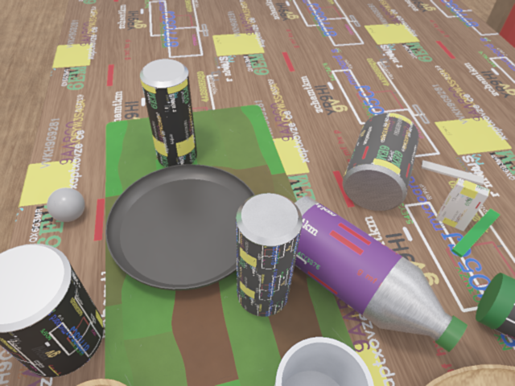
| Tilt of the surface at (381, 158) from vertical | 84° |
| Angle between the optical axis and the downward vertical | 41° |
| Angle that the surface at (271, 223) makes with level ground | 0° |
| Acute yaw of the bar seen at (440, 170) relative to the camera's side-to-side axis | 22° |
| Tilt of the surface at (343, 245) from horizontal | 16° |
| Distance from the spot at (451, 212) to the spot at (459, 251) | 1.8 inches |
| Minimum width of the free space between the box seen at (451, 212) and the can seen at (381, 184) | 1.8 inches |
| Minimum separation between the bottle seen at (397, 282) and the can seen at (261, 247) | 0.4 inches |
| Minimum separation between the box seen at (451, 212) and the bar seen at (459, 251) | 0.2 inches |
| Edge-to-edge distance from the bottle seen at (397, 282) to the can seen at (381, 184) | 2.2 inches |
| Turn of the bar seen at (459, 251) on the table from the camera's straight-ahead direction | 46° |
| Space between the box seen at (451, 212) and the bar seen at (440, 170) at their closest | 2.9 inches |
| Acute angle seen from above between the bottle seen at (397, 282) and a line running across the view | 41° |
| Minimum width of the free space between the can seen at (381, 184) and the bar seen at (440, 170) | 1.0 inches |
